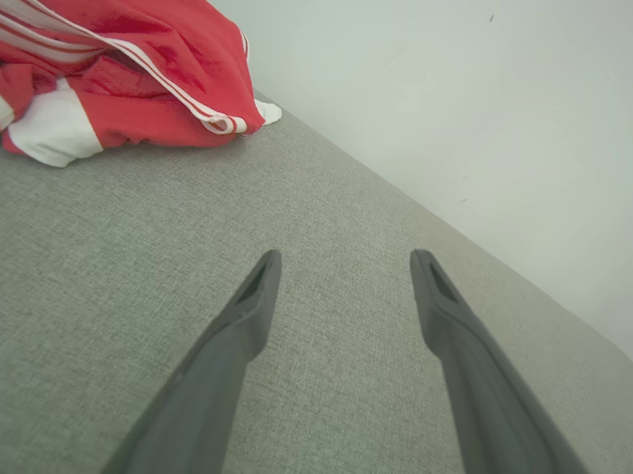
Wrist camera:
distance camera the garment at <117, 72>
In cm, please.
21.1 centimeters
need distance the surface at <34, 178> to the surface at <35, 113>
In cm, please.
3.7 centimeters
